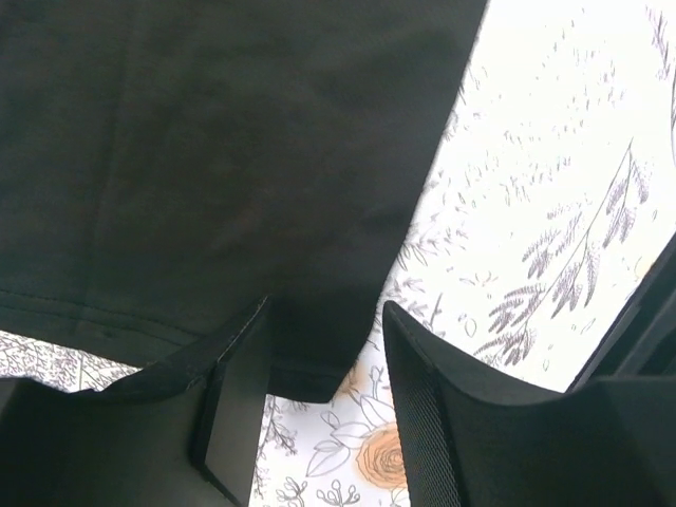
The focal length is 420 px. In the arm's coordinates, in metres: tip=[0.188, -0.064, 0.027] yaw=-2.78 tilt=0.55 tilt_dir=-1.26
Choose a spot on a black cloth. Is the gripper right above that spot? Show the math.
Black cloth: pixel (207, 155)
Spot straight below the gripper: (325, 289)
Offset right in the image ≈ -0.043 m
Offset up in the image ≈ 0.051 m
Image right, in the arm's axes = (cos(yaw), sin(yaw)) = (cos(-2.78), sin(-2.78)) = (-0.935, -0.354)
Image up, in the arm's axes = (-sin(yaw), cos(yaw)) = (0.354, -0.935)
Move = offset right × image right + offset up × image up = -0.043 × (-0.935, -0.354) + 0.051 × (0.354, -0.935) = (0.058, -0.032) m
New position = tip + move = (0.188, -0.064) + (0.058, -0.032) = (0.246, -0.096) m
Length of the move = √(0.058² + (-0.032)²) = 0.066 m
Lined up (within 0.02 m)? 0.066 ≥ 0.02, so no
